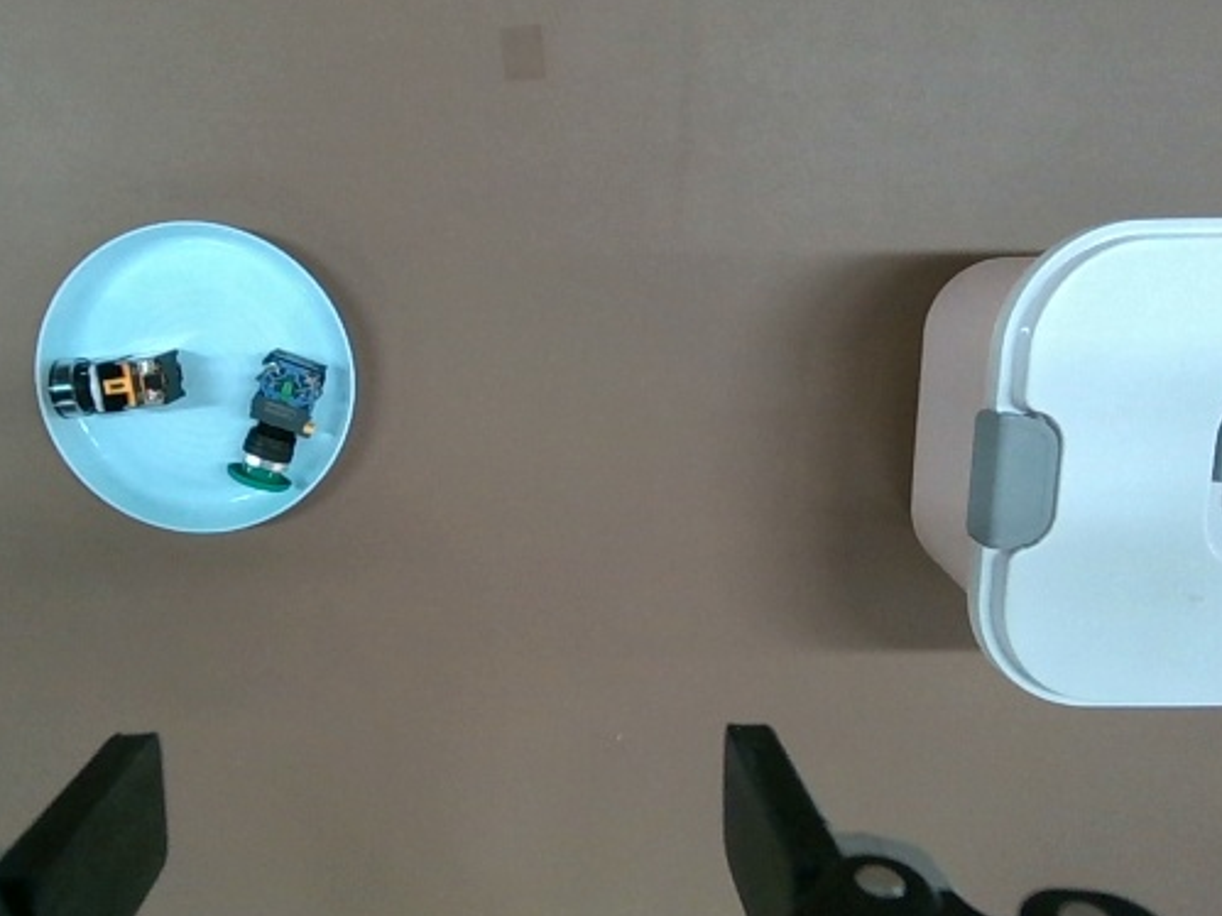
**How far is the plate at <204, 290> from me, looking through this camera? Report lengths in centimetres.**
56.1 cm or so.

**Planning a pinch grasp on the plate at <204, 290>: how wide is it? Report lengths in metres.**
Something like 0.185 m.

